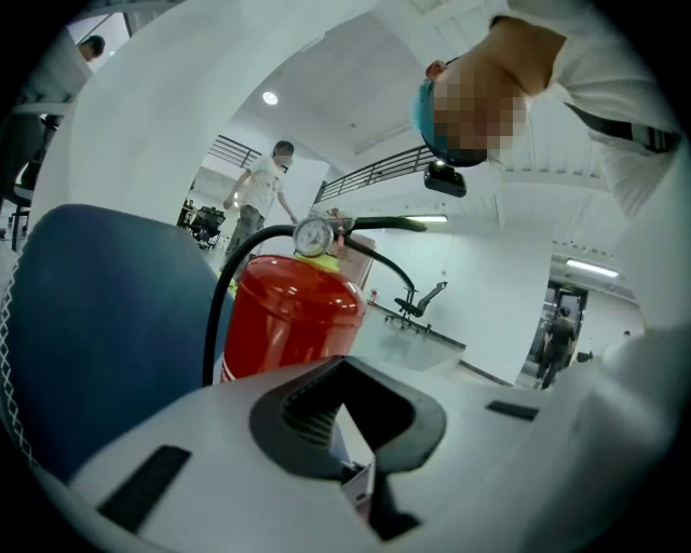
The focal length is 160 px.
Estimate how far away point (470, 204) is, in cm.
226.8
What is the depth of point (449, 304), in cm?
263.5
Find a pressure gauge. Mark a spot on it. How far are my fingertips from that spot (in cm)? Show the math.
Where the fingertips would meet: pixel (355, 351), depth ≈ 11.0 cm
Pressure gauge: pixel (313, 234), depth ≈ 13.6 cm
Forward = object depth - fingertip depth = 13.6 - 11.0 = 2.6 cm
Right of the fingertips ≈ -3.4 cm
Down from the fingertips ≈ -8.9 cm
Distance = sqrt(forward^2 + right^2 + down^2) = sqrt(2.6^2 + (-3.4)^2 + (-8.9)^2) = 9.9 cm
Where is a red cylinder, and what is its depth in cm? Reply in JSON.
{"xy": [296, 311], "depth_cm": 10.3}
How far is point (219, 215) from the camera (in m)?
3.356
